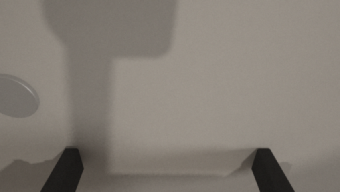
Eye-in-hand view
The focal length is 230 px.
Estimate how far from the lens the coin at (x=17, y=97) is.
That's 8.6 cm.
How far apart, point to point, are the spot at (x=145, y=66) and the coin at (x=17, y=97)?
That's roughly 5.0 cm.
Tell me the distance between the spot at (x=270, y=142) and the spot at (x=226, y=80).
Around 4.1 cm.
